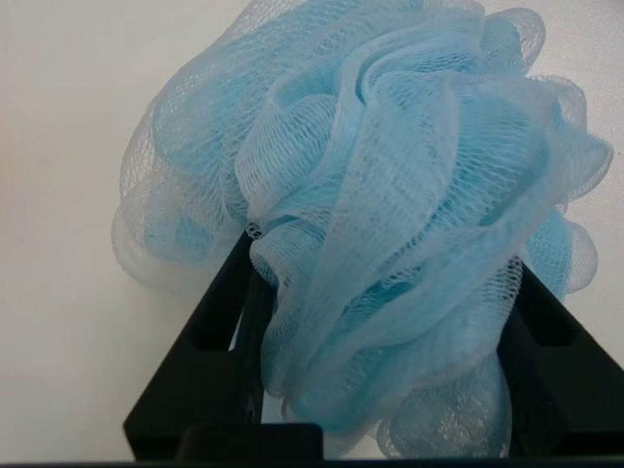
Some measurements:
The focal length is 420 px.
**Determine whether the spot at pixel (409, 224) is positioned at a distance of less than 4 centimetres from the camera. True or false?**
false

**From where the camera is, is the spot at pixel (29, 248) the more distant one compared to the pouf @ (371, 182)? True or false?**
true

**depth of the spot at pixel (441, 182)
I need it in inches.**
3.5 inches

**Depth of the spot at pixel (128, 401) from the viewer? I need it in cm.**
23.1 centimetres

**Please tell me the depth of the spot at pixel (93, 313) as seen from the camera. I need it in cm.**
23.2 centimetres

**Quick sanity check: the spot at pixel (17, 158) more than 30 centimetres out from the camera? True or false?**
false

